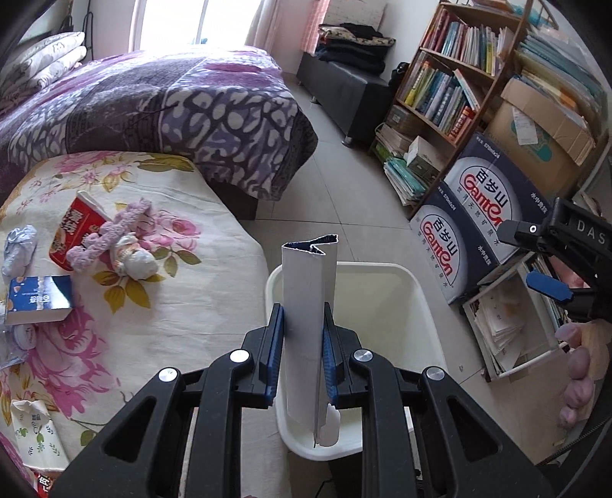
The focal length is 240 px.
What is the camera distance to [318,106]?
1491 millimetres

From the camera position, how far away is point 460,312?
664 millimetres

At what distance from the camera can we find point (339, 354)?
7.9 cm

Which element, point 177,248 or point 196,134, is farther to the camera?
point 196,134

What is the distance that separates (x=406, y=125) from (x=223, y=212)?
95.1 cm

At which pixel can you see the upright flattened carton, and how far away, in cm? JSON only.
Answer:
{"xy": [308, 307], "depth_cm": 10.2}

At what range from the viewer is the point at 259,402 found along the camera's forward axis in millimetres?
62

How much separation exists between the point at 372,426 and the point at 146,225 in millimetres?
309

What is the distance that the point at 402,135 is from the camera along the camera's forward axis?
0.899 m

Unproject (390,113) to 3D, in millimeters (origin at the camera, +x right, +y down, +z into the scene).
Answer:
(420, -659, 914)

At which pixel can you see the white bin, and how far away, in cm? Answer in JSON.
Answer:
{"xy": [415, 284], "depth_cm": 31.4}

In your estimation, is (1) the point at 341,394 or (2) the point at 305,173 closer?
(1) the point at 341,394

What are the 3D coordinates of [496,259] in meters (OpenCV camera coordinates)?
(0.556, 0.018, 0.500)

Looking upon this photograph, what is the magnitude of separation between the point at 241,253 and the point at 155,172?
0.216m

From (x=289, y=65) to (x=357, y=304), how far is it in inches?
95.02

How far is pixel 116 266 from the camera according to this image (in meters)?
0.187

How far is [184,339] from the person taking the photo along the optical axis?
194 mm

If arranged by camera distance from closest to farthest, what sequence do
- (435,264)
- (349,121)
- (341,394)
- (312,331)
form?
1. (341,394)
2. (312,331)
3. (435,264)
4. (349,121)

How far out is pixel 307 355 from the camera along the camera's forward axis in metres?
0.108
